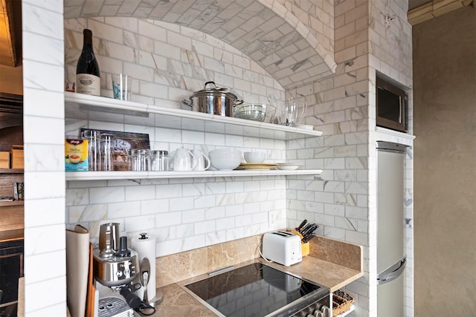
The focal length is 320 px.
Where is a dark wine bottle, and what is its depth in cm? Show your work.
Position in the image: (88, 68)
Endpoints: (86, 29), (88, 93)
Apparent size = sqrt((88 - 86)^2 + (93 - 29)^2) = 64 px
Real size: about 27.2 cm
Distance from the camera = focal length * real size / apparent size = 320 * 27.2 / 64 = 136.0 cm
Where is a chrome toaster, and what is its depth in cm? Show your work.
Position in the image: (282, 247)
Endpoints: (262, 240), (302, 256)
Apparent size = sqrt((302 - 262)^2 + (256 - 240)^2) = 43 px
Real size: about 26.6 cm
Distance from the camera = focal length * real size / apparent size = 320 * 26.6 / 43 = 198.0 cm
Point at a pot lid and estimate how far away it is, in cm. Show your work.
Position in the image: (213, 90)
Endpoints: (195, 91), (236, 96)
Apparent size = sqrt((236 - 195)^2 + (96 - 91)^2) = 41 px
Real size: about 20.2 cm
Distance from the camera = focal length * real size / apparent size = 320 * 20.2 / 41 = 157.7 cm
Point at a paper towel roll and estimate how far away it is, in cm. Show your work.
Position in the image: (150, 254)
Endpoints: (143, 234), (150, 301)
Apparent size = sqrt((150 - 143)^2 + (301 - 234)^2) = 67 px
Real size: about 31.2 cm
Distance from the camera = focal length * real size / apparent size = 320 * 31.2 / 67 = 149.0 cm
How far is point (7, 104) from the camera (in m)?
2.292
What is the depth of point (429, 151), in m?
2.296
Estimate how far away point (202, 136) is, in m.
1.843
